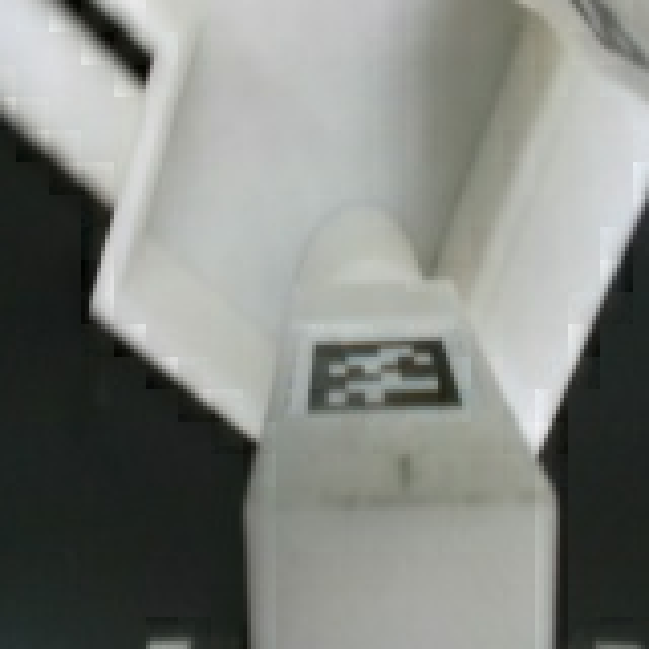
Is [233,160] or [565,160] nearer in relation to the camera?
[565,160]

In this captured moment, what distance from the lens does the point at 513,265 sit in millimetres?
129

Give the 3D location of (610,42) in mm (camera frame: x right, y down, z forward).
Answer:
(42, -23, 93)

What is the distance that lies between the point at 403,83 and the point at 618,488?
0.287 ft

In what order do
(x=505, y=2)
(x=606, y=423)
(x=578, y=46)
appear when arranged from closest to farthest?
(x=578, y=46) → (x=505, y=2) → (x=606, y=423)

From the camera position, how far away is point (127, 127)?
0.131 meters

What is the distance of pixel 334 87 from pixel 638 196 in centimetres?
6.6

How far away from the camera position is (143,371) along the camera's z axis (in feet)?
0.528

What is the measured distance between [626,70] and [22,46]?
0.108 metres

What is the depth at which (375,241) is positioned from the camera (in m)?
0.143

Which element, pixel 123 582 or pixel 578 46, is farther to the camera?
pixel 123 582

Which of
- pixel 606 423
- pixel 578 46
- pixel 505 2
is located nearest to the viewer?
pixel 578 46

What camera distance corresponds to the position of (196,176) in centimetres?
14.9

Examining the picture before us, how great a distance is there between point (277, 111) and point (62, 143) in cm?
4.5

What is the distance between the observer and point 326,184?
151 millimetres

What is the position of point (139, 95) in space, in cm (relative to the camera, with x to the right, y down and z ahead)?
(-3.8, -2.6, 13.3)

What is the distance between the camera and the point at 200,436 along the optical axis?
16.5cm

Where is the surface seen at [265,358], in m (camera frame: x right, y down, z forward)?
(-0.014, 0.005, 0.150)

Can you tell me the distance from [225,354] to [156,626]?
0.060 meters

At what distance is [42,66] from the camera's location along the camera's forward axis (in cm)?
12.7

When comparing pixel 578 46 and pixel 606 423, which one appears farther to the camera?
pixel 606 423

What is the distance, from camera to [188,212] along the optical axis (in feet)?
0.494
